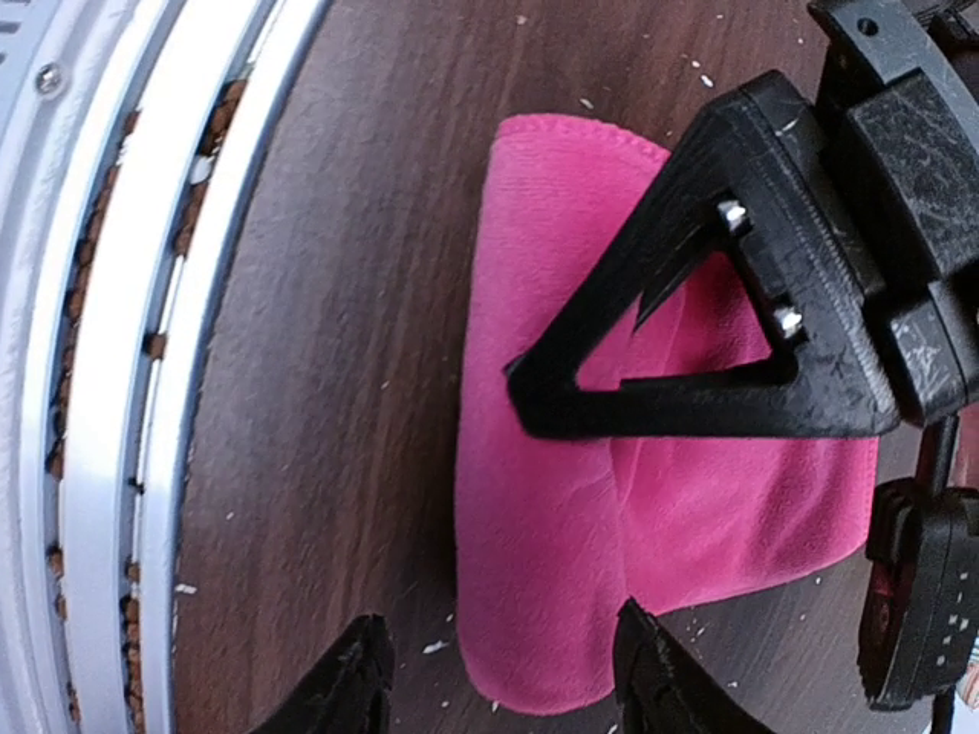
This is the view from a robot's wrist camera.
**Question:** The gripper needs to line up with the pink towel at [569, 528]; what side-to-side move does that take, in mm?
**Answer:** 15 mm to the right.

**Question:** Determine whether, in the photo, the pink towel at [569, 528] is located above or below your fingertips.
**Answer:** The pink towel at [569, 528] appears above the fingertips in the photo.

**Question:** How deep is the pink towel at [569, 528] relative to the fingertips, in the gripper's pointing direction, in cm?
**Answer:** Estimated 3.0 cm.

